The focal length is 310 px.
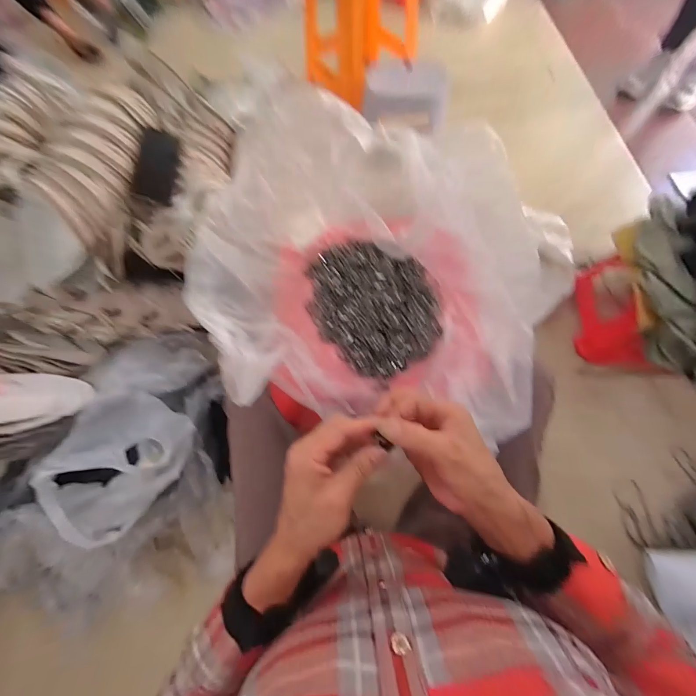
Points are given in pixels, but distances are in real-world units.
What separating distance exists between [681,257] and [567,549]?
2.613 feet

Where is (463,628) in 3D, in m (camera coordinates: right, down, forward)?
(0.076, 0.184, 0.203)

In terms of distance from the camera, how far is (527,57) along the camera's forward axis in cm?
138.6

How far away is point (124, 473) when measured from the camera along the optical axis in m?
0.598

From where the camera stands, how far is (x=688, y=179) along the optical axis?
109.2cm

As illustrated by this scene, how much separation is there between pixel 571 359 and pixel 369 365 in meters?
0.843

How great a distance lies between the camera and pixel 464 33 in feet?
4.984

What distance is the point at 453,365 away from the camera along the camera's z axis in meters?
0.366

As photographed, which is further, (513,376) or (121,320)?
(121,320)

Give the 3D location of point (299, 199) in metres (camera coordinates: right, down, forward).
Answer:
(-0.070, -0.213, 0.445)

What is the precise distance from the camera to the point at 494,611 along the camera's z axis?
0.216 metres

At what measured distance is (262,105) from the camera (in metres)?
1.223

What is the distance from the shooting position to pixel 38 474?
57.2cm

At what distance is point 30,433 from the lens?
0.634 meters

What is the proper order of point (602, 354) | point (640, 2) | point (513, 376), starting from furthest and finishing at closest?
point (640, 2), point (602, 354), point (513, 376)

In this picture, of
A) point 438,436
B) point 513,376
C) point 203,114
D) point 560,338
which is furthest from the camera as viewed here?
point 560,338

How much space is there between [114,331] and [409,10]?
58.53 inches

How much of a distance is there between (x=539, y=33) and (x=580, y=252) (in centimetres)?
107.7

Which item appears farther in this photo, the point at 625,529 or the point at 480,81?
the point at 480,81

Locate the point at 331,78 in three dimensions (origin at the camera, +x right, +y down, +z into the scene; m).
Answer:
(-0.065, -1.061, 1.217)

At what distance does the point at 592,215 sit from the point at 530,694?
1462mm

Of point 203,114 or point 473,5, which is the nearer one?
point 203,114

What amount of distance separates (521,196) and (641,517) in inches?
49.23
